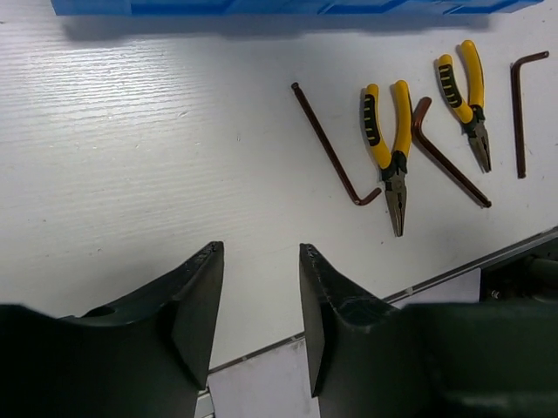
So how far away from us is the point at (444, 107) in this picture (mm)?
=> 395 millimeters
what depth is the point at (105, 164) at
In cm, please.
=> 25.4 centimeters
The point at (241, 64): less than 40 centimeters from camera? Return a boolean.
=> true
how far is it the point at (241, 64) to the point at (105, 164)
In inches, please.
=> 5.3 inches
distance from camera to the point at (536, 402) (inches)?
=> 1.1 inches
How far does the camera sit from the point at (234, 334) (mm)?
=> 319 millimeters
